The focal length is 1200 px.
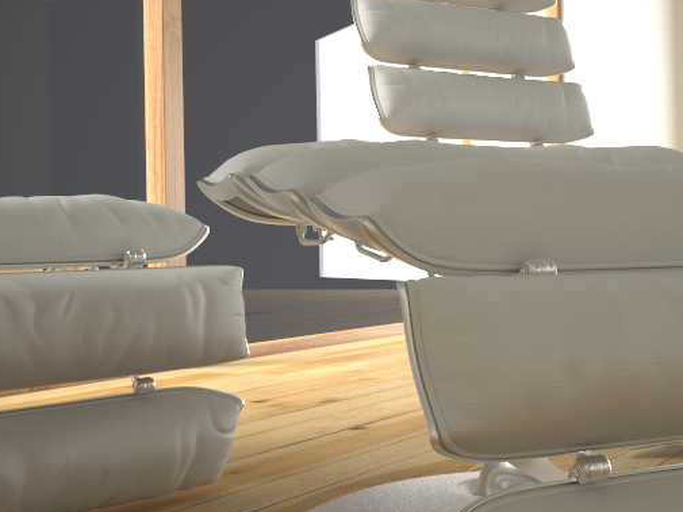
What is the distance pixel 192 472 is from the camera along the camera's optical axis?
1534mm

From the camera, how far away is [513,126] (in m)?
2.42

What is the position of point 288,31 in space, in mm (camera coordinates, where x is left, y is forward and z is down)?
(165, 3804, -709)

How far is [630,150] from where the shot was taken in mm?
1220

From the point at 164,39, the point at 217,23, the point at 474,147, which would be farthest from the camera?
the point at 217,23

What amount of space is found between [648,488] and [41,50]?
2.35m

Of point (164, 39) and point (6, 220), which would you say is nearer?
point (6, 220)

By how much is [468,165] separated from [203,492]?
0.82 meters

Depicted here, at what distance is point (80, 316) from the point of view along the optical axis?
1.37 metres

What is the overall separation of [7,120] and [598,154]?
196cm

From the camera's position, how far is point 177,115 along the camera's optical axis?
131 inches

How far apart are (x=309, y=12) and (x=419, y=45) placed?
162cm

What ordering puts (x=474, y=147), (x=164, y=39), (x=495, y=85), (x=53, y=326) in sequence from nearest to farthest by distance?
(x=474, y=147)
(x=53, y=326)
(x=495, y=85)
(x=164, y=39)

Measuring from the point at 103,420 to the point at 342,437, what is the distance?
67 centimetres

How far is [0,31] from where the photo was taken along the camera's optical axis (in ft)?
9.28

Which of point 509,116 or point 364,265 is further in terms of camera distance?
point 364,265

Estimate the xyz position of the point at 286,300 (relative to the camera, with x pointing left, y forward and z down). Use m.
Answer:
(0.17, 3.77, 0.14)

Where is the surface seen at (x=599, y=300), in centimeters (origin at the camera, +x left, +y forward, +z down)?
(-18, 84, 3)

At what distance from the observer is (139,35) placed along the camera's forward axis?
3223mm

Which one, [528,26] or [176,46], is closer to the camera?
[528,26]

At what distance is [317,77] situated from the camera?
3938 millimetres

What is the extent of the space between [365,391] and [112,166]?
3.10 ft

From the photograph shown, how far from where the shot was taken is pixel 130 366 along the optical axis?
1.44m
